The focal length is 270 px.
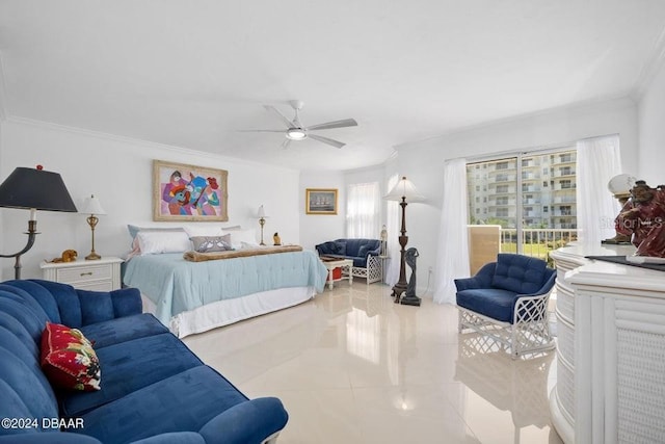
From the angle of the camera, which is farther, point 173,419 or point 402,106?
point 402,106

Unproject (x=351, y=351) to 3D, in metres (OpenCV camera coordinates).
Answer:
(0.18, 1.23, 2.58)

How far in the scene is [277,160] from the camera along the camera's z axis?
217 inches

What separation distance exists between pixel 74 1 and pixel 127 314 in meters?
2.11

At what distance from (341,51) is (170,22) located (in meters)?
1.15

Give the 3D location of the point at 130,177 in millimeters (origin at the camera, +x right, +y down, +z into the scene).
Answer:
(-3093, -684, 4164)

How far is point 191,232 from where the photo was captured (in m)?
4.43

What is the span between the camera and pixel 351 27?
181 cm

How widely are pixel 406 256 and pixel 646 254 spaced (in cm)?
309

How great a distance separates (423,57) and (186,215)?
433 centimetres

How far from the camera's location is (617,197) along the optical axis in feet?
6.11

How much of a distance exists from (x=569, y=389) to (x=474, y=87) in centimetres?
251

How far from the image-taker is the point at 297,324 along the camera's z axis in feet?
10.7

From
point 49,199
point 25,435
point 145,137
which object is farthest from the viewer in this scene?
point 145,137

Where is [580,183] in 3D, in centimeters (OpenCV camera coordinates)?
(285, -44, 313)

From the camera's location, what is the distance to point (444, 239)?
164 inches

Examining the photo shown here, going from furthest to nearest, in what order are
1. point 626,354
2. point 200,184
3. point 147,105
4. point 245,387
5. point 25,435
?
point 200,184 → point 147,105 → point 245,387 → point 626,354 → point 25,435

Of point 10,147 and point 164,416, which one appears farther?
point 10,147

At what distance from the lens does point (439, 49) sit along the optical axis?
204 cm

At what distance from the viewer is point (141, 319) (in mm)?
2041

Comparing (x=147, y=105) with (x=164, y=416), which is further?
(x=147, y=105)

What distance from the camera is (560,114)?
3262 millimetres

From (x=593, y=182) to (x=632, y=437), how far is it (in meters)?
3.11
